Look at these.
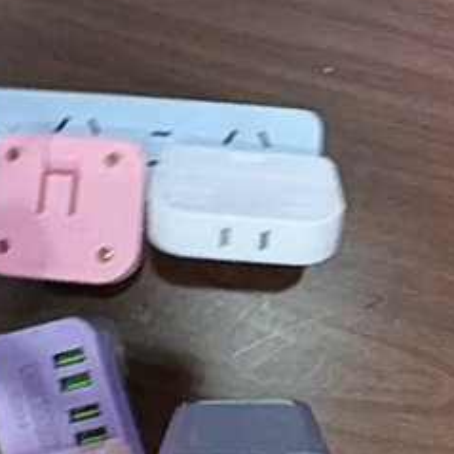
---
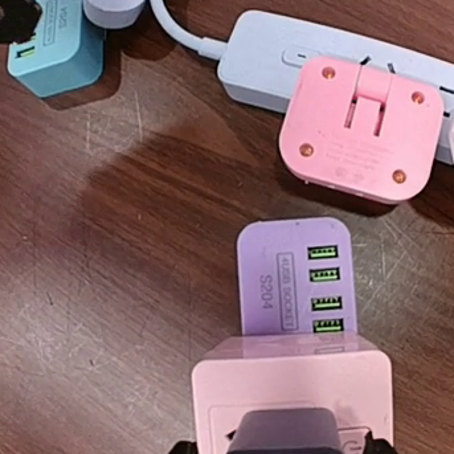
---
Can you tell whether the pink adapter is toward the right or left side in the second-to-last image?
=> left
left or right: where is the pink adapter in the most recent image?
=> right
